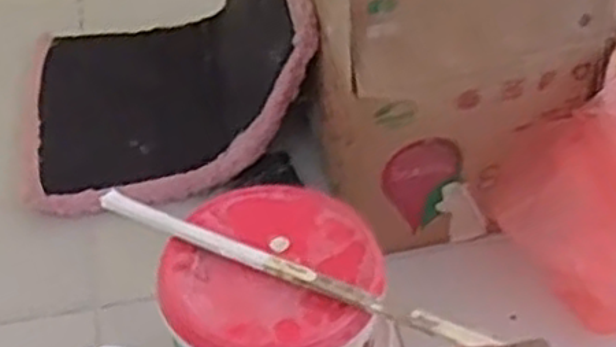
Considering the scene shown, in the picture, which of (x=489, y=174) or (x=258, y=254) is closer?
(x=258, y=254)

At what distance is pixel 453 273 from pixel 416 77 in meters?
0.25

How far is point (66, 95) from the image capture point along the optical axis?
3.924 feet

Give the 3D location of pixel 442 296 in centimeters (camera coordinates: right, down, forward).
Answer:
(14.5, 13.4, 98.9)

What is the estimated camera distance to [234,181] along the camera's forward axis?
106.5 centimetres

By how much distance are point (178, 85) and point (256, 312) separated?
57.1 cm

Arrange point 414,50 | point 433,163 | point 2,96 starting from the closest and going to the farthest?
point 414,50, point 433,163, point 2,96

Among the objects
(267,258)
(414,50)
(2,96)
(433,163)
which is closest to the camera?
(267,258)

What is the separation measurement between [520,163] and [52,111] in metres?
0.62

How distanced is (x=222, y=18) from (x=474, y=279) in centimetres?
50.4

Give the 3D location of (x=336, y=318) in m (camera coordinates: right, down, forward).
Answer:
(0.022, 0.113, 0.704)

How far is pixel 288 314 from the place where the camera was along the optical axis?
70.7cm

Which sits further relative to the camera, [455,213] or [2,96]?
[2,96]

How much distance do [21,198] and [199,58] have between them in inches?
12.76

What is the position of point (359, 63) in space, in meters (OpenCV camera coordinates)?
(0.045, -0.098, 0.820)

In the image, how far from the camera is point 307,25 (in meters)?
0.94

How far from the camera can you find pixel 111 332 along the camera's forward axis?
940 mm

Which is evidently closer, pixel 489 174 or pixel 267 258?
pixel 267 258

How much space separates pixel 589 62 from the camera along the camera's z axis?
2.853 feet

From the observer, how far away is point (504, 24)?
2.738 ft

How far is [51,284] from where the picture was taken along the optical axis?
96.6 centimetres

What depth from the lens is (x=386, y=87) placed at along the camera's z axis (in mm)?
830

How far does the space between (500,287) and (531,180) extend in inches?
5.33
